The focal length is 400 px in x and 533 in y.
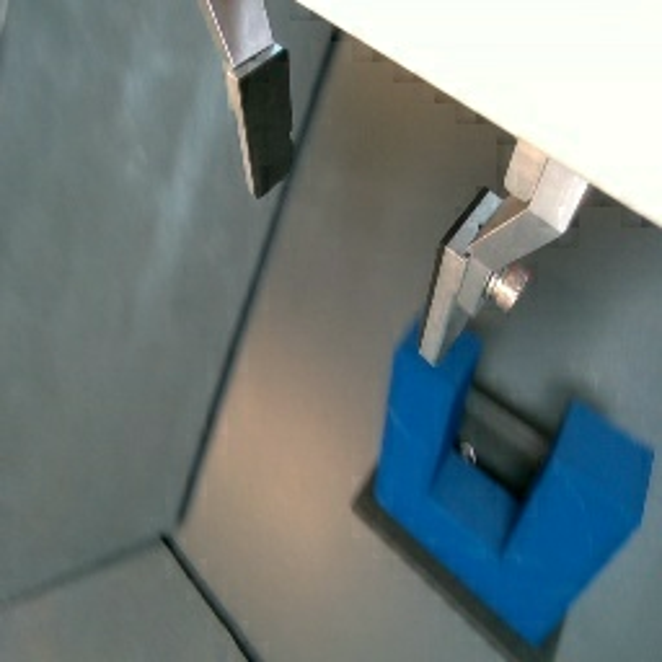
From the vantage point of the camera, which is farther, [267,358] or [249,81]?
[267,358]

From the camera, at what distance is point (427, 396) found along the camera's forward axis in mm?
180

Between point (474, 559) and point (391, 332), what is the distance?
119 millimetres

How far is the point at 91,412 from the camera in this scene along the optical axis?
1.084 feet

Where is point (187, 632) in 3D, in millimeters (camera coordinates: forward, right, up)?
(332, -113, -188)

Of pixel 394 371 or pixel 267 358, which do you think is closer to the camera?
pixel 394 371

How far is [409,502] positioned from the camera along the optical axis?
8.84 inches

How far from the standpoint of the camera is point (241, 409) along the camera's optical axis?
0.34 metres

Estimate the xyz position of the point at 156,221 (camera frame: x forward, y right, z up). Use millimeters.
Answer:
(310, -129, 63)

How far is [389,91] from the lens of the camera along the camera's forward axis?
0.944 ft

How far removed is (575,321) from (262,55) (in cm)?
20.1

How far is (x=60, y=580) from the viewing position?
35.5 cm

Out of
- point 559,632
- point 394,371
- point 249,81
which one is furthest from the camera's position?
point 559,632

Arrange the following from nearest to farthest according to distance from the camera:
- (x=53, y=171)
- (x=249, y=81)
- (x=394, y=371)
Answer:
(x=249, y=81) < (x=394, y=371) < (x=53, y=171)

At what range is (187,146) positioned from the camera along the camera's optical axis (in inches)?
11.94

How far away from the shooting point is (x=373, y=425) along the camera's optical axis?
284 mm

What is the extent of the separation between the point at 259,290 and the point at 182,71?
0.14m

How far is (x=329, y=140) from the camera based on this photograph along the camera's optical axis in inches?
12.22

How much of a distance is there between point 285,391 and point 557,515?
0.20 meters

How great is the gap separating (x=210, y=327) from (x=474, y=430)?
211mm

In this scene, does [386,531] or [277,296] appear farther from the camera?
[277,296]

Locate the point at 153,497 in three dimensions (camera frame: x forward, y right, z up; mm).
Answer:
(355, -150, -111)

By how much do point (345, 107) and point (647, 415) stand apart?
0.793ft
